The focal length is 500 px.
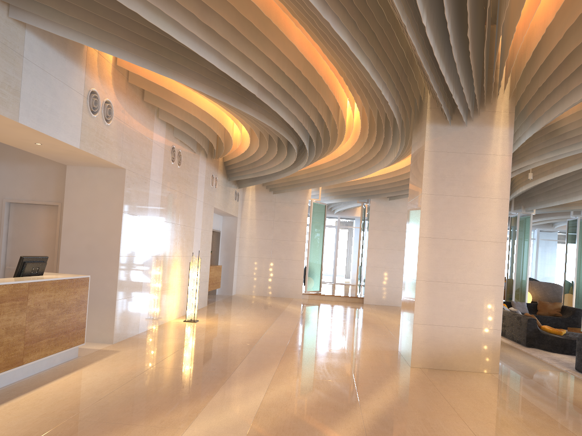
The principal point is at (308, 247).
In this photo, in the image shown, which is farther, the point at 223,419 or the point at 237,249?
the point at 237,249

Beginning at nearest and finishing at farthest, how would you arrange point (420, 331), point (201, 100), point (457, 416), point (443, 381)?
point (457, 416) → point (443, 381) → point (420, 331) → point (201, 100)

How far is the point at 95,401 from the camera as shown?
473 centimetres

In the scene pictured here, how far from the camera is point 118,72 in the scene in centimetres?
700

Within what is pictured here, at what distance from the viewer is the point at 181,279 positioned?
1071 centimetres

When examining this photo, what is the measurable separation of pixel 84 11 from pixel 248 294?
12882 mm

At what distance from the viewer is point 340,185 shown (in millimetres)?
16764

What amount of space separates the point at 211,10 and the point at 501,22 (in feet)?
9.48

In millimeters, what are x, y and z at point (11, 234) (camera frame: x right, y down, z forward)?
(-4609, -192, 7828)

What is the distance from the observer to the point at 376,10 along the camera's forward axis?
4.85 meters

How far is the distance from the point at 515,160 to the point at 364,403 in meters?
6.81

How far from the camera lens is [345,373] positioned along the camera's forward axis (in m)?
6.55

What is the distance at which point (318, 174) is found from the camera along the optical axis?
14.0 metres

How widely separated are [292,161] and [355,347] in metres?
4.53

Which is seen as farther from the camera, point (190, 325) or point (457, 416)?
point (190, 325)

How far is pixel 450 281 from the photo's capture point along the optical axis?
7.23 metres

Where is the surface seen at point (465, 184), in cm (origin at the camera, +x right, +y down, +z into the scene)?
(226, -90, 725)

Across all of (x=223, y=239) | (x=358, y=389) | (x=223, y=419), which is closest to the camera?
(x=223, y=419)

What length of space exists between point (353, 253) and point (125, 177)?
17784 millimetres

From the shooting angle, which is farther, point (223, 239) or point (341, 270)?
point (341, 270)

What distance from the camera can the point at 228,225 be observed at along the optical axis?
16727 mm

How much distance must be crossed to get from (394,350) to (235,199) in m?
9.01

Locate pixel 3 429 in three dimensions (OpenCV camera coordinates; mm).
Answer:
(-2364, 1414, 3903)
